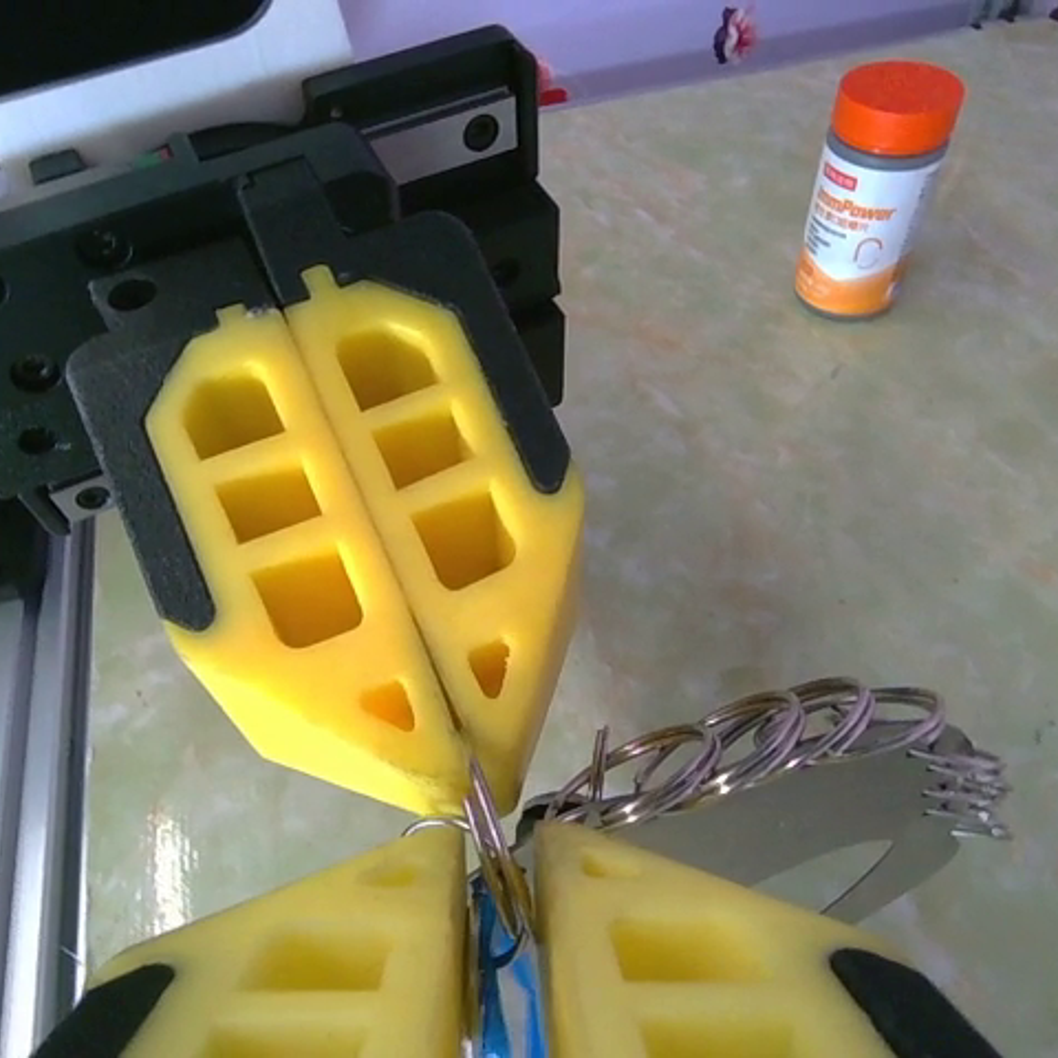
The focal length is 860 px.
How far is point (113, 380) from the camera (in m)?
0.102
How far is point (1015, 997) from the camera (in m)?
0.250
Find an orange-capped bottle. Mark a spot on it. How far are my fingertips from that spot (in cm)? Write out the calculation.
Where the fingertips would meet: at (500, 866), depth ≈ 9.3 cm
Orange-capped bottle: at (898, 109), depth ≈ 35.9 cm
Ahead = object depth − fingertip depth = 35.9 − 9.3 = 26.6 cm
Right of the fingertips ≈ 17.3 cm
Down from the fingertips ≈ -21.5 cm
Straight-line distance = √(ahead² + right² + down²) = √(26.6² + 17.3² + (-21.5)²) = 38.3 cm
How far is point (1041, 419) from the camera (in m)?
0.389
